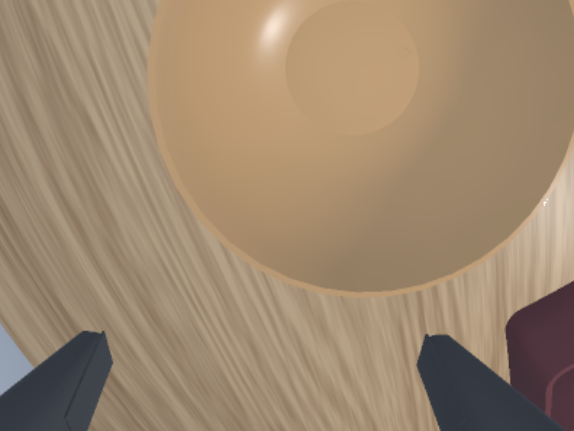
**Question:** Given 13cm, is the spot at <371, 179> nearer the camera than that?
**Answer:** no

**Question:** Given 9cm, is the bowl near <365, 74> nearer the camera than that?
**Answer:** no

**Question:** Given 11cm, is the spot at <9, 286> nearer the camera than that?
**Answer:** no

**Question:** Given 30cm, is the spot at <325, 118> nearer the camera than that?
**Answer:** yes

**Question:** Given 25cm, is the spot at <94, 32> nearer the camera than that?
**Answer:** yes

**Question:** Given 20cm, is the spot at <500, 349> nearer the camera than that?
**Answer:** no

